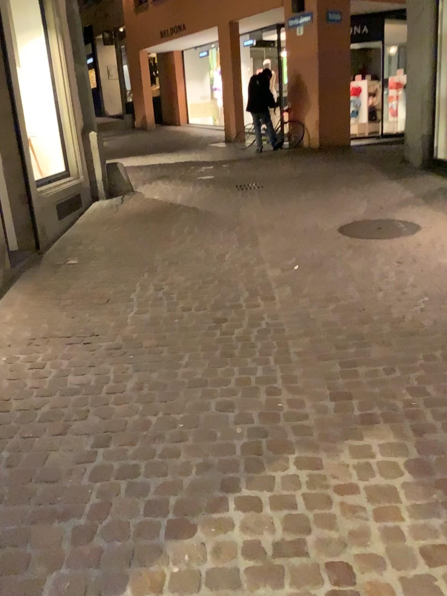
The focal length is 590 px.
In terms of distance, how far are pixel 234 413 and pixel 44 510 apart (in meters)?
0.89

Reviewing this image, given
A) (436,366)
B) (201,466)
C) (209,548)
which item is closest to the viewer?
(209,548)

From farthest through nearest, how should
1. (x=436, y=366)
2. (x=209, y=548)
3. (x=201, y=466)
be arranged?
(x=436, y=366), (x=201, y=466), (x=209, y=548)

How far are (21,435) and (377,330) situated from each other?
76.0 inches

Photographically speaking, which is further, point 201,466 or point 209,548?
point 201,466

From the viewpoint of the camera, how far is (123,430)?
2490 mm

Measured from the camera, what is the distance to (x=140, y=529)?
6.30ft

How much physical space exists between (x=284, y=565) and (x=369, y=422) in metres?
0.86

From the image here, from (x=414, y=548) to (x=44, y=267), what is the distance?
3.88 meters

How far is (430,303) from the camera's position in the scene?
11.7 ft

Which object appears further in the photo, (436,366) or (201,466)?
(436,366)

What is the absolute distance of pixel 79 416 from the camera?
2.62 meters

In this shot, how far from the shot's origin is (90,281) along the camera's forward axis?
4448mm

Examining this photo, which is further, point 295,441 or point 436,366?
point 436,366

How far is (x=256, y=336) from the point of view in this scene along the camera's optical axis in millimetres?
3331

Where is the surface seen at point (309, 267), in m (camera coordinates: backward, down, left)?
(-4.44, -0.23, -0.65)

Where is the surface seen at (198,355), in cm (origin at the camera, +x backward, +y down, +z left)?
(-314, 31, 13)

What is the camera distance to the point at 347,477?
2.11 m

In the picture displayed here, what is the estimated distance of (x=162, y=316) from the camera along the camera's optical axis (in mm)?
3692

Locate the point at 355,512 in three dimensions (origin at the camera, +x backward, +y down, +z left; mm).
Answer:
(-1932, 715, -441)

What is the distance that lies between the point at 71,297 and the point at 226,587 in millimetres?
2798

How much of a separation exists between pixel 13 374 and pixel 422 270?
9.17 ft

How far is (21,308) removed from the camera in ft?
13.0
